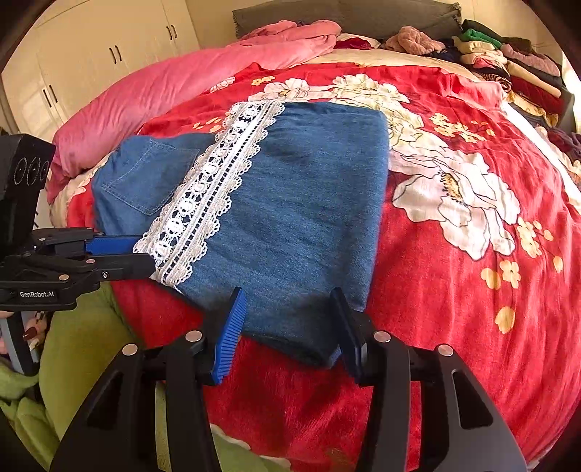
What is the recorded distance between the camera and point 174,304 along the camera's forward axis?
14.1 cm

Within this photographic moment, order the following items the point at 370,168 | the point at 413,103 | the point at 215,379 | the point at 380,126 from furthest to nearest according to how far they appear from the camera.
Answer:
the point at 413,103 → the point at 380,126 → the point at 370,168 → the point at 215,379

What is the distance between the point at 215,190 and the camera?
167 mm

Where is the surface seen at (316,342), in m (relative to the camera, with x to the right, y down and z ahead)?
(0.014, 0.053, 0.105)

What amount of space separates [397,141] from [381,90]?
0.214 metres

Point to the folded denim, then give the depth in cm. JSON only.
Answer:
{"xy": [290, 225], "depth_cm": 14.2}

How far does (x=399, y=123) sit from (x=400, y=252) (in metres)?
0.205

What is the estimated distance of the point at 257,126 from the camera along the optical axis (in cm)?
19.5

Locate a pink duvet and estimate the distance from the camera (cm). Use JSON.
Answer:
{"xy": [181, 84], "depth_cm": 48.3}

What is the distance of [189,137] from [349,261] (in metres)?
0.260

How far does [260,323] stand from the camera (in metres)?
0.116

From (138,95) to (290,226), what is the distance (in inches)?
25.57

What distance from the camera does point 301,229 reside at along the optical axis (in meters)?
0.140

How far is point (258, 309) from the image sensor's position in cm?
12.1

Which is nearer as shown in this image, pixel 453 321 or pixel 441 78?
pixel 453 321

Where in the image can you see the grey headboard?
(345, 14)

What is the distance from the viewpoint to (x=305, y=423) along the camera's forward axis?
0.300ft

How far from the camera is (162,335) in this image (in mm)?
132

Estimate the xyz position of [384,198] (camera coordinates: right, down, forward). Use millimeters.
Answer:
(73, -30, 157)

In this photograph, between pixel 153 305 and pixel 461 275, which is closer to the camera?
pixel 461 275
